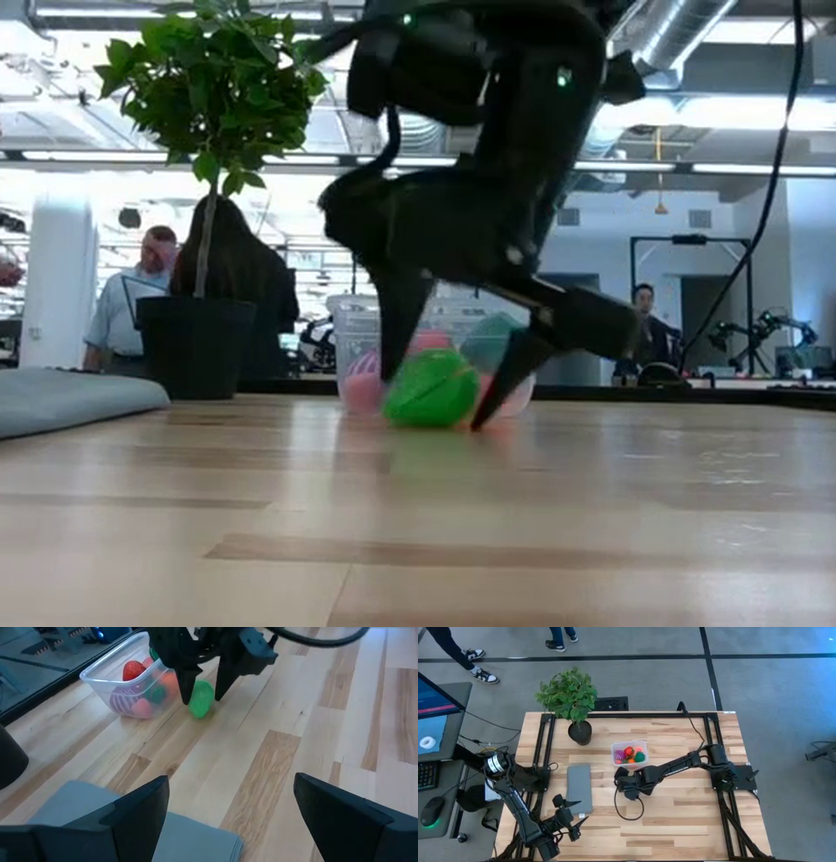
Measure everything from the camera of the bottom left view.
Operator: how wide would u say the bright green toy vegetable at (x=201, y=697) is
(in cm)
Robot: About 3.7cm
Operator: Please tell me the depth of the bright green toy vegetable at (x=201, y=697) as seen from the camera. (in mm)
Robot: About 338mm
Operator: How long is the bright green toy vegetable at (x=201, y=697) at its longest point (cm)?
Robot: About 6.2cm
